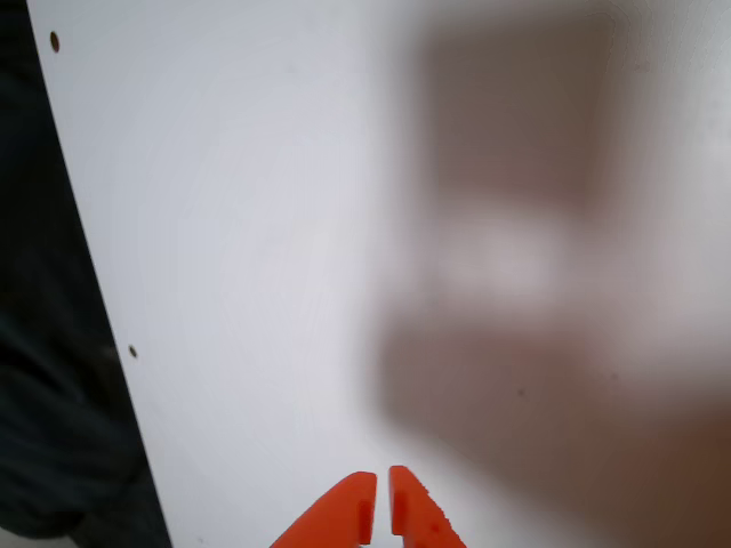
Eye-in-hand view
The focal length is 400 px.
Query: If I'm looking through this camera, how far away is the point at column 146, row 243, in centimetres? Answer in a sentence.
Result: The point at column 146, row 243 appears at a camera distance of 19.1 cm.
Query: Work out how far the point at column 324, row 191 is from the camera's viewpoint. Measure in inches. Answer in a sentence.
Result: From where the picture was taken, the point at column 324, row 191 is about 5.0 in away.
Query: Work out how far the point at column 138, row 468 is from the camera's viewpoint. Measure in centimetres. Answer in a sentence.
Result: The point at column 138, row 468 has a depth from the camera of 47.3 cm.
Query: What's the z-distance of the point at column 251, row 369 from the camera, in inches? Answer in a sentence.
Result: The camera sees the point at column 251, row 369 at a depth of 7.2 in.
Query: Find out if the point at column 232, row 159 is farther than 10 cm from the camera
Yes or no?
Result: Yes.
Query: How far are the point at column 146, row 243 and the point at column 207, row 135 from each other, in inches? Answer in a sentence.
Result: The direct distance between the point at column 146, row 243 and the point at column 207, row 135 works out to 2.9 in.
